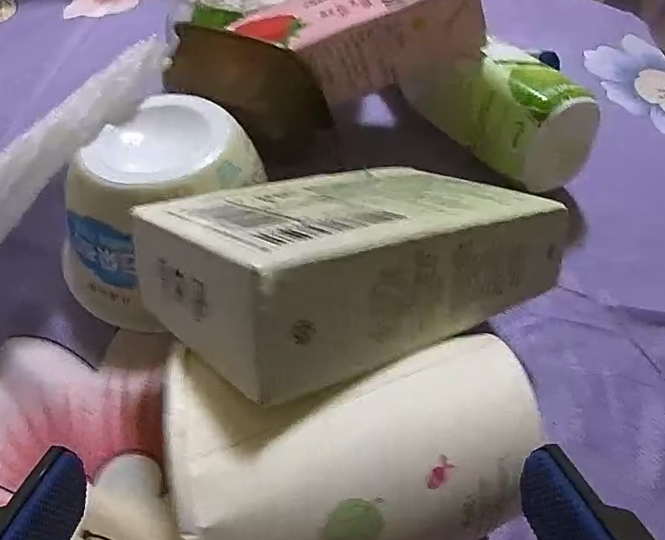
| pixel of the greenish carton | (353, 273) |
| the spot at (485, 167) camera range | 26.0 centimeters |
| closer to viewer the green-and-white bottle vs the spot at (37, 405) | The spot at (37, 405) |
| white paper cup position in the image | (353, 491) |
